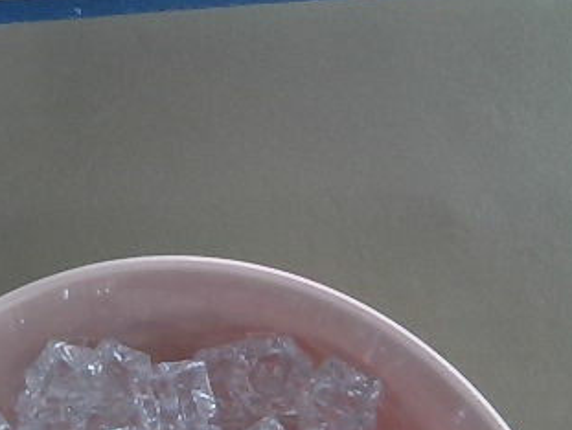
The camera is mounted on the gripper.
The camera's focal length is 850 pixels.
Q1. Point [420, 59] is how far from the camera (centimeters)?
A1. Approximately 32.9 centimeters.

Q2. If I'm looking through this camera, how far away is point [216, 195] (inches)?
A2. Looks like 12.6 inches.

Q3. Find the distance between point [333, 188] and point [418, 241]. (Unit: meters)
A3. 0.036 meters or so.

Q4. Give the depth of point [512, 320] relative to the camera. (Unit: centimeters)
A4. The depth is 31.8 centimeters.

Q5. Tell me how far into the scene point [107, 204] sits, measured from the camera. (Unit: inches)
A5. I'd say 12.5 inches.

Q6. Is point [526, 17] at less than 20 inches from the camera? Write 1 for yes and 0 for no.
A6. 1

